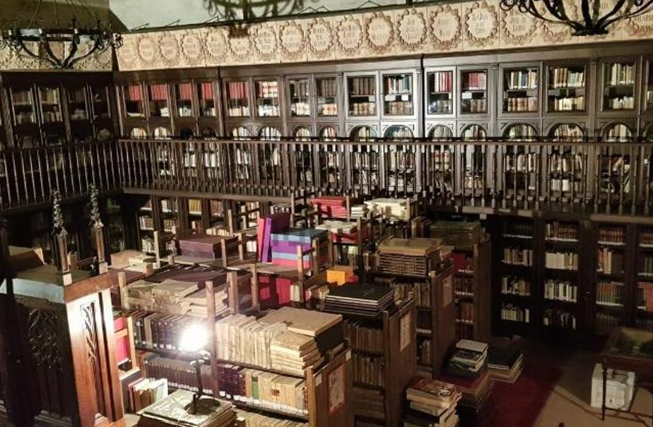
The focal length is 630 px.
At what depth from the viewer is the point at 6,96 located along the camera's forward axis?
10.0m

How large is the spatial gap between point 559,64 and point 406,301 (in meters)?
4.47

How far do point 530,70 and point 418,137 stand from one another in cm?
177

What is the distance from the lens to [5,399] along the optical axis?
336 centimetres

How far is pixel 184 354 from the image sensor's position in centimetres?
482

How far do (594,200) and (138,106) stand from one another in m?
8.23

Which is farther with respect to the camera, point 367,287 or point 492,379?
point 492,379

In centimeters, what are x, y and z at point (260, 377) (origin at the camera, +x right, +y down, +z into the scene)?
(-45, 113, 435)

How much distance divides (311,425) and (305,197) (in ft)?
12.0

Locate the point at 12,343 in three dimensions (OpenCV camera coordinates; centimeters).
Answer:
(-160, 67, 332)

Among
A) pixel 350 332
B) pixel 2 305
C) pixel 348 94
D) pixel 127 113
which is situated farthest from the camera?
pixel 127 113

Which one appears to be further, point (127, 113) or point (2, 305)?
point (127, 113)

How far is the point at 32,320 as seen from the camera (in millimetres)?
3217

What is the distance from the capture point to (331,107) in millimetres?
9814

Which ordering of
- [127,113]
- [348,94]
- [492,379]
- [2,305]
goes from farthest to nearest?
[127,113]
[348,94]
[492,379]
[2,305]

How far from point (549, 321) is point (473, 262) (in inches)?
76.2

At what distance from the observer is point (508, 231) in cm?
814

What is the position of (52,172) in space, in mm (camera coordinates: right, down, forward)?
(-4423, -666, 10428)

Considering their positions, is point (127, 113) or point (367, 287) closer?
point (367, 287)

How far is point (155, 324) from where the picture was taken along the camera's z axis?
4.81 m

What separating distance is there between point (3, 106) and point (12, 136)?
1.53ft

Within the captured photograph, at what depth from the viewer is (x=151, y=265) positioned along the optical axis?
5491 millimetres

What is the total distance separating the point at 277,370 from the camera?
167 inches
